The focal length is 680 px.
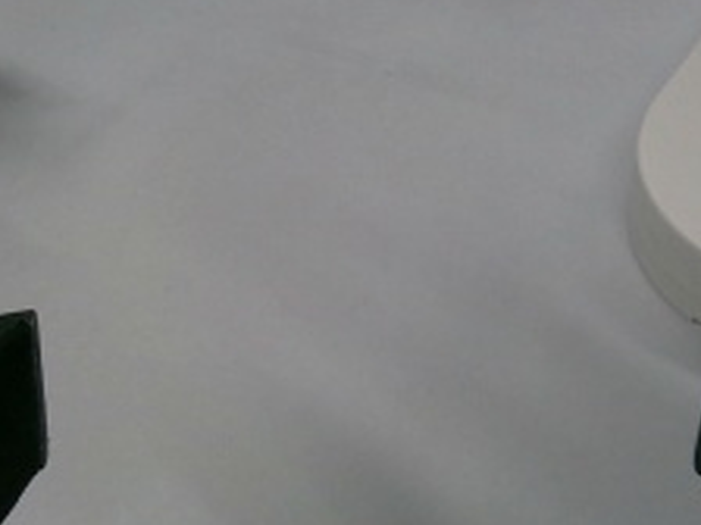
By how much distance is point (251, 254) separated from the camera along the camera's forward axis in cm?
24.0

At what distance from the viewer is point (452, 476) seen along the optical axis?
17.5 centimetres

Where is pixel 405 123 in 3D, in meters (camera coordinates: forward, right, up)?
(0.260, 0.020, 0.052)

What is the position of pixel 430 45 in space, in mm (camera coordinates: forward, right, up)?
(285, 32, 89)

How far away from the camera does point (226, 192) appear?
264 mm

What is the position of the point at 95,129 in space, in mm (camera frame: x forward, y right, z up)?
(315, -121, 63)

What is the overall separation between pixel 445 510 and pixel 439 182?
0.112 m

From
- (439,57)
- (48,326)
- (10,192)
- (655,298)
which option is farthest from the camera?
(10,192)

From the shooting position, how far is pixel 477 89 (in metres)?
0.261

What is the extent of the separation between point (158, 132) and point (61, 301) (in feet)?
0.299

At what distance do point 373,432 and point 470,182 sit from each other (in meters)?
0.093

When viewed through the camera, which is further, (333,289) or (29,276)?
(29,276)

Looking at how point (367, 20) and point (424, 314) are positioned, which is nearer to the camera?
point (424, 314)

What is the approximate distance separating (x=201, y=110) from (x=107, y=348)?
121 mm

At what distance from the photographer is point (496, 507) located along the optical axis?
167mm

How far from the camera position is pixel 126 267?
0.831 ft

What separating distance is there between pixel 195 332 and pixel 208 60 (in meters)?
0.157

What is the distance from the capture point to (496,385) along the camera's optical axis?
0.612ft

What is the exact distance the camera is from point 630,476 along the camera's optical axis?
0.164 meters

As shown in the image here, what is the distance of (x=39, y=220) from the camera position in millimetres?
285

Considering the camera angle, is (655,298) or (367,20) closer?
(655,298)

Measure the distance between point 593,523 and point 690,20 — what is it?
7.29 inches

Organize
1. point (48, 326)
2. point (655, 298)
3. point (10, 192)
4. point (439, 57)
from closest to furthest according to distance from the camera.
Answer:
point (655, 298) < point (48, 326) < point (439, 57) < point (10, 192)
